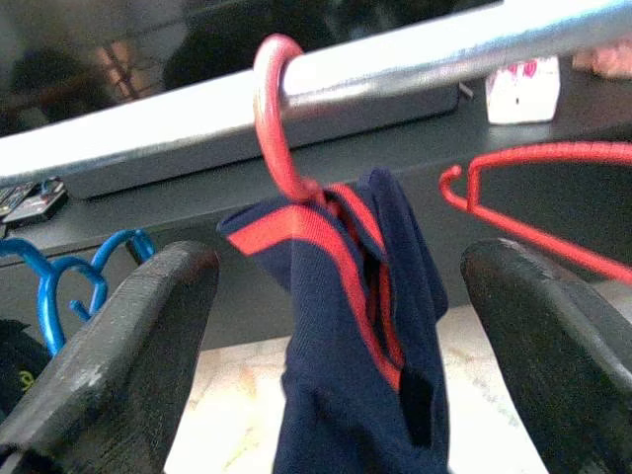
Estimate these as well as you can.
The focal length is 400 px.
The camera is separated from point [141, 308] by 0.066 meters.
The vector from point [141, 308] to point [56, 203] has a length of 0.793 meters.
Seen from the camera, of point [487, 402] and point [144, 337] the further one is point [487, 402].
